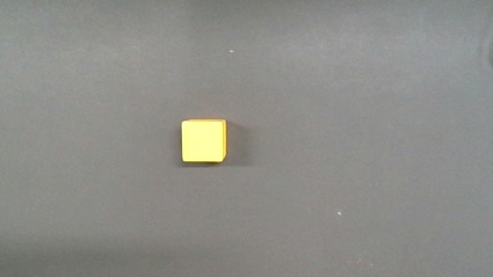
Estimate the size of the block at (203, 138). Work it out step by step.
Physical size: about 5.2 cm
Edges: (203, 119), (203, 162)
Apparent size = 162 - 119 = 43 px
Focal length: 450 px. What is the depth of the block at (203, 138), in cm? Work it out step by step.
Depth = focal length * physical size / apparent size = 450 * 5.2 / 43 = 54.4 cm
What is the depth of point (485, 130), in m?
0.573
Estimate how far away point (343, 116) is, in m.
0.584
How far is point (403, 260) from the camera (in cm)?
61.3
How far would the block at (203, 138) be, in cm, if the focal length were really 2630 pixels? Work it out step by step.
Depth = focal length * physical size / apparent size = 2630 * 5.2 / 43 = 318.0 cm
